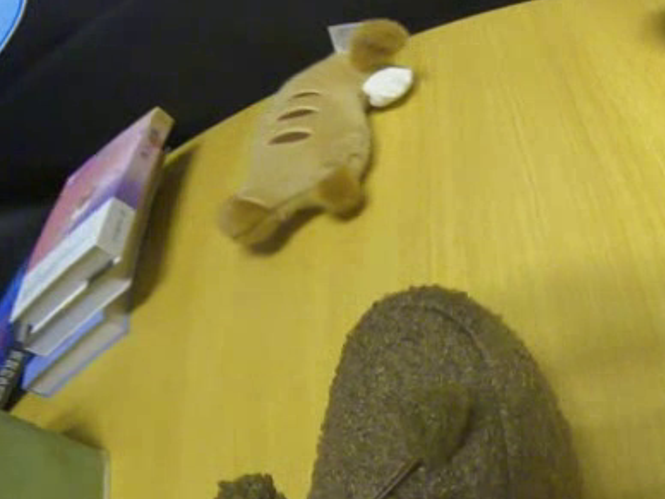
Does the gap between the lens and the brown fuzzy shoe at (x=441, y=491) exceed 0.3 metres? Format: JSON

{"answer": false}

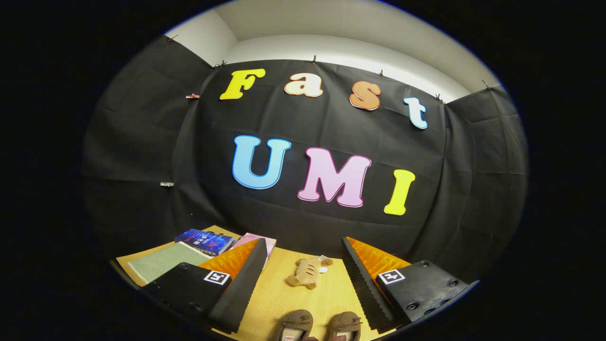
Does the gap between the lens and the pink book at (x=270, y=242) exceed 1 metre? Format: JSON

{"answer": false}

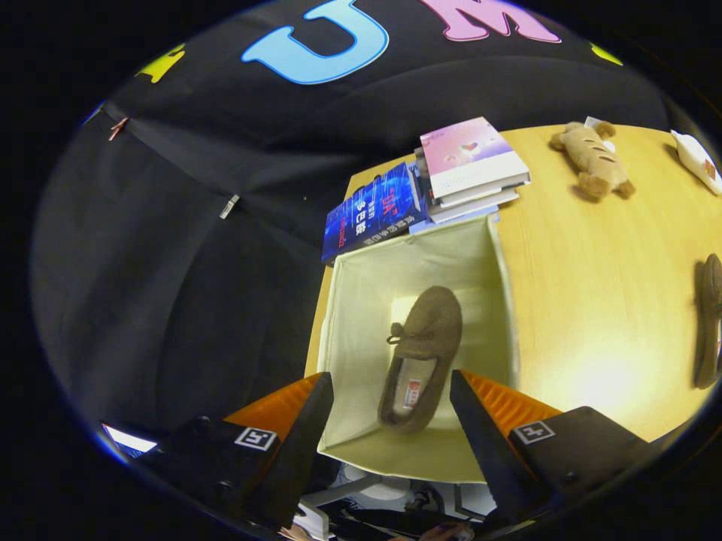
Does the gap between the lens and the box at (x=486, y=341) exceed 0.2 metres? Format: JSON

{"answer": true}

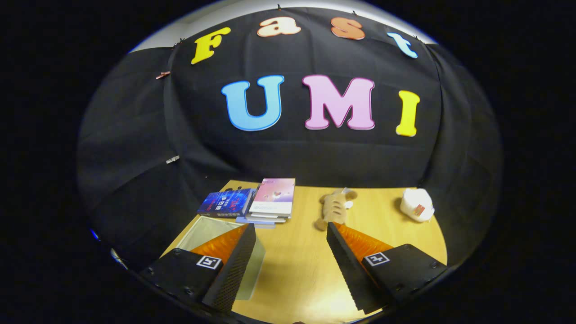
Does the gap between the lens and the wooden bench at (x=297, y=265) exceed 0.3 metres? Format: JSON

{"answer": true}

